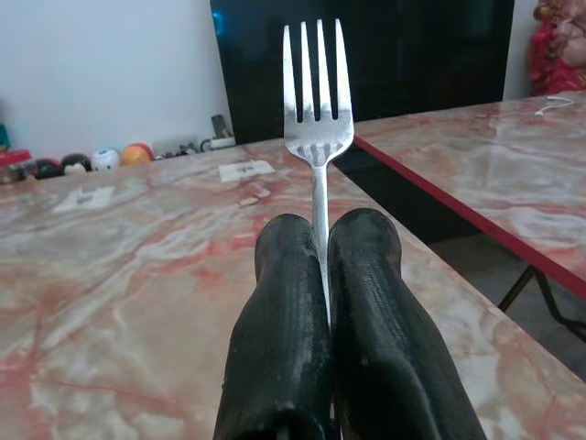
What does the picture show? Two black gripper fingers hold a silver fork upright above a pinkish marble-patterned table, with a dark screen-like panel and some small objects in the background.
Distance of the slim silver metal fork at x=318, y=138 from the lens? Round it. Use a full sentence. Looking through the camera, the slim silver metal fork at x=318, y=138 is about 0.12 metres away.
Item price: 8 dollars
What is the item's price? The item's price is 8 dollars.
